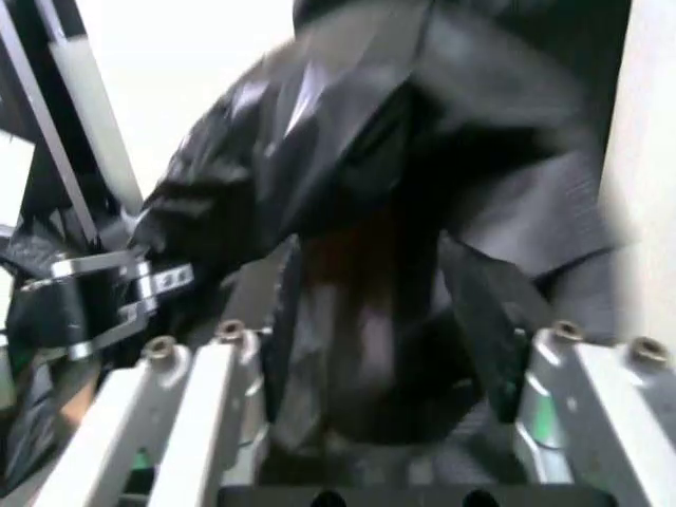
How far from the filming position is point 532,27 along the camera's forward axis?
291mm

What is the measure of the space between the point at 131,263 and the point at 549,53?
349mm

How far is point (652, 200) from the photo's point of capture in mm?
328

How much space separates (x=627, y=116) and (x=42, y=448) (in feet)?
2.94

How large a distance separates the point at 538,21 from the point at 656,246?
0.21 metres

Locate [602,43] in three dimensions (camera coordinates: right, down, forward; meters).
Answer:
(0.217, -0.128, 0.271)

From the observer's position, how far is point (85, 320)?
0.18 m

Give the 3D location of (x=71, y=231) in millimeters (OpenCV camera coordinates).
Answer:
(-743, -54, 964)

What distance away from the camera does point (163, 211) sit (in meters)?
0.22

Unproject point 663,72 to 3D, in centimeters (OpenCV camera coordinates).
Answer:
(28.6, -12.0, 29.2)

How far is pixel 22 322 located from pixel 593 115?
41.3 centimetres

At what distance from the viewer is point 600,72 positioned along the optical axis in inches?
10.94

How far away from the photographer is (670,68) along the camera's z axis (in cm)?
29.0

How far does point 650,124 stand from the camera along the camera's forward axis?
30.8cm

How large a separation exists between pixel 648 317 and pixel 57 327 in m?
0.52

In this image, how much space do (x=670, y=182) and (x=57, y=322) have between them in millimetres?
486

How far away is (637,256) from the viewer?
35.1cm

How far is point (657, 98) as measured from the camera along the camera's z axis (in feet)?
0.98
